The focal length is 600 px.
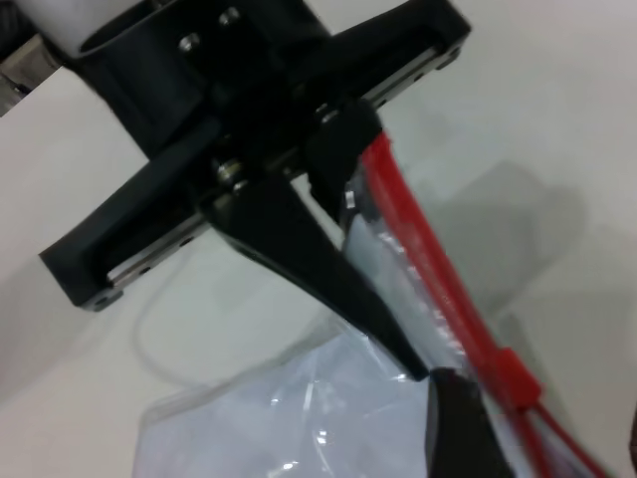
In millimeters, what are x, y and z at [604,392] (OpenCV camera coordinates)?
(90, 46, 189)

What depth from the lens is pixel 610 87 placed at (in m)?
0.244

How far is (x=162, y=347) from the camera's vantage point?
0.281 m

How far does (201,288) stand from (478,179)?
13.7 centimetres

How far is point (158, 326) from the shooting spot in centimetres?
29.0

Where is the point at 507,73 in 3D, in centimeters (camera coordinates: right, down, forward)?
(8.7, -7.7, 27.5)

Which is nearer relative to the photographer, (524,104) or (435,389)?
(435,389)

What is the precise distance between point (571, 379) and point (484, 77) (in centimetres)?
14.7

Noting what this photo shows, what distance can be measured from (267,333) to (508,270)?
0.335 feet

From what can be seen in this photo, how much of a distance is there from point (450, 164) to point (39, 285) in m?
0.248

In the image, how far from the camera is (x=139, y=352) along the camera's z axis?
28.6cm

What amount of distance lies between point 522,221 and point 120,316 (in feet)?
0.648

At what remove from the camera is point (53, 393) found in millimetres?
296

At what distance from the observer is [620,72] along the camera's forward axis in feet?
0.806

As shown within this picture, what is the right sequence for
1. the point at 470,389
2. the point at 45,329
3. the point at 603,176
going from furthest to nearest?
1. the point at 45,329
2. the point at 603,176
3. the point at 470,389

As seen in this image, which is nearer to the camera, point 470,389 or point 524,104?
point 470,389

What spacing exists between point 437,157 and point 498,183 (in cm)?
3.3

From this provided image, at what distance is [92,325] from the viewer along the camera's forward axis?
12.37 inches

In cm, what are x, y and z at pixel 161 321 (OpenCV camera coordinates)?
(-7.3, 3.7, 29.1)

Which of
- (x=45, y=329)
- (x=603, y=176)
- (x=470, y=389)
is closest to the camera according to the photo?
(x=470, y=389)

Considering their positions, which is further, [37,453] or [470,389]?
[37,453]

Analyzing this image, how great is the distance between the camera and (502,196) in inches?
9.48

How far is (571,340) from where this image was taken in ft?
0.661
